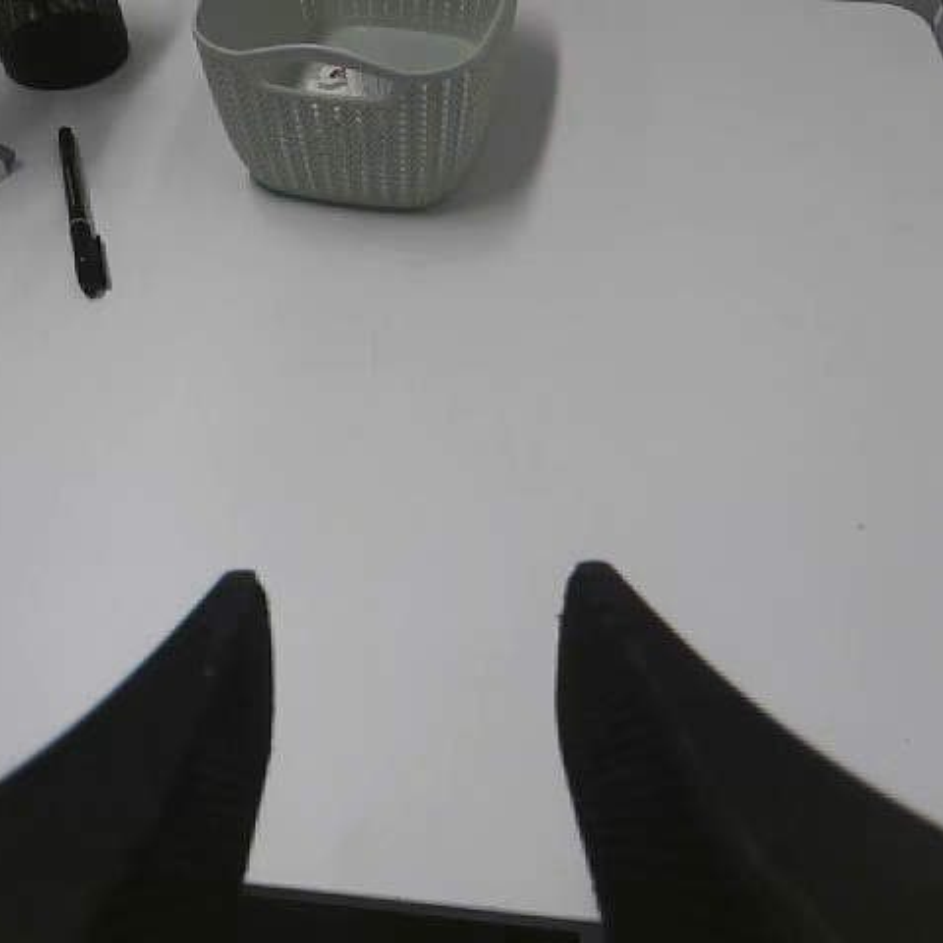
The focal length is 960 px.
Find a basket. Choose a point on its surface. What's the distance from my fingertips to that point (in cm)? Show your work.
Where the fingertips would meet: at (421, 637), depth: about 12.1 cm
Basket: at (354, 103), depth: about 45.2 cm
Forward = object depth - fingertip depth = 45.2 - 12.1 = 33.1 cm
Right of the fingertips: about -3.4 cm
Down from the fingertips: about -18.1 cm
Total distance = sqrt(forward^2 + right^2 + down^2) = sqrt(33.1^2 + (-3.4)^2 + (-18.1)^2) = 37.9 cm
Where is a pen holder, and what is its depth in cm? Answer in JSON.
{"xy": [57, 44], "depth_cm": 56.7}
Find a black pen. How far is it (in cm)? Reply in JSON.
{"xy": [87, 246], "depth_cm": 48.8}
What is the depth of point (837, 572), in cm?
37.9
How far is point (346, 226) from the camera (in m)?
0.51
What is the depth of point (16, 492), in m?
0.40
